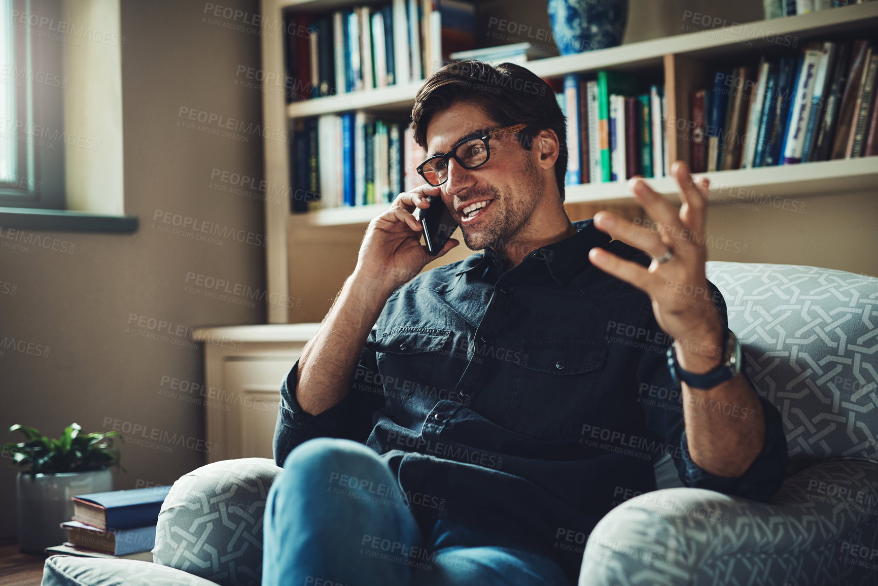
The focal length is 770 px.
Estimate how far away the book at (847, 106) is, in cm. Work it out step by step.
Edges: (862, 40), (837, 158)
Physical span ≈ 24.6 cm
Apparent span = √((862 − 837)² + (158 − 40)²) = 121 px
Distance from the camera = focal length × physical span ÷ apparent span = 770 × 24.6 ÷ 121 = 156.5 cm
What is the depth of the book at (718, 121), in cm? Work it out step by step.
Edges: (722, 72), (711, 171)
Physical span ≈ 22.5 cm
Apparent span = √((722 − 711)² + (171 − 72)²) = 100 px
Distance from the camera = focal length × physical span ÷ apparent span = 770 × 22.5 ÷ 100 = 173.2 cm
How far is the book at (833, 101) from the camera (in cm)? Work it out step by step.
Edges: (845, 42), (818, 160)
Physical span ≈ 24.8 cm
Apparent span = √((845 − 818)² + (160 − 42)²) = 121 px
Distance from the camera = focal length × physical span ÷ apparent span = 770 × 24.8 ÷ 121 = 157.8 cm
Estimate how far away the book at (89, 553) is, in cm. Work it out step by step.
Edges: (46, 548), (152, 554)
Physical span ≈ 22.4 cm
Apparent span = √((152 − 46)² + (554 − 548)²) = 106 px
Distance from the camera = focal length × physical span ÷ apparent span = 770 × 22.4 ÷ 106 = 162.7 cm
